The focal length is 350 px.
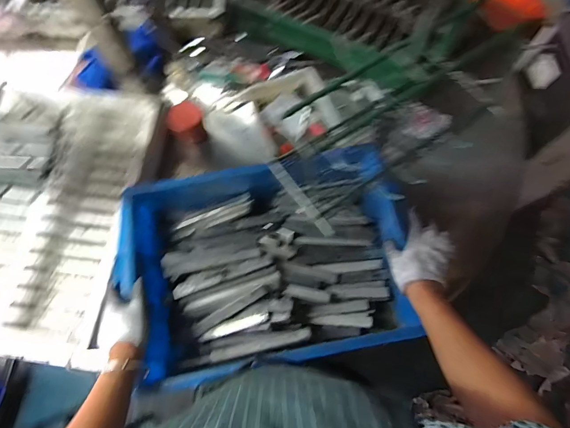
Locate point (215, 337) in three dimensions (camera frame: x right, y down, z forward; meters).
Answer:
(-0.124, 0.220, 0.627)

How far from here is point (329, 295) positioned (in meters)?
0.66

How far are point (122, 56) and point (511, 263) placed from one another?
1.59 meters

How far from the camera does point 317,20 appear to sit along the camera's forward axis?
892mm

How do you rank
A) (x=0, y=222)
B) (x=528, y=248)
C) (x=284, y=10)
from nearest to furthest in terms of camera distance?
(x=0, y=222) < (x=284, y=10) < (x=528, y=248)

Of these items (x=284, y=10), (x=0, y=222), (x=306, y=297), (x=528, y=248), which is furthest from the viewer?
(x=528, y=248)

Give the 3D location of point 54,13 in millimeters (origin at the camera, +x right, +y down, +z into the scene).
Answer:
(-619, -538, 943)

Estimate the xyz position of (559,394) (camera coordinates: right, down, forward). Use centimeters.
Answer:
(93.9, 61.6, 119.9)

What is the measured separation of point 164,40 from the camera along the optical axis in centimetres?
91.7

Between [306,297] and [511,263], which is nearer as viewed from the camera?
[306,297]

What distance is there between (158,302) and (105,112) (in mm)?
458

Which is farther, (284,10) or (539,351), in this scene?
(539,351)

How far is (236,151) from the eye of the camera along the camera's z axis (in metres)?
0.88

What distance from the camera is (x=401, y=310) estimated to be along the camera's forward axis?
672 mm

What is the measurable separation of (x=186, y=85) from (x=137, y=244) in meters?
0.52

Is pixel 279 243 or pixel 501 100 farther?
pixel 501 100

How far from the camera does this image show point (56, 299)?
0.70 m

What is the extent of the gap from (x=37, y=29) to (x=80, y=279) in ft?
2.42

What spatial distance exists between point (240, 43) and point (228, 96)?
0.573ft

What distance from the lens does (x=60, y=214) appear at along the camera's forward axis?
2.400ft

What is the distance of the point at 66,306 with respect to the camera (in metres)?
0.70

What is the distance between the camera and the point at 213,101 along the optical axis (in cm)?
91.3

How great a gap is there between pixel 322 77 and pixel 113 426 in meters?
0.82
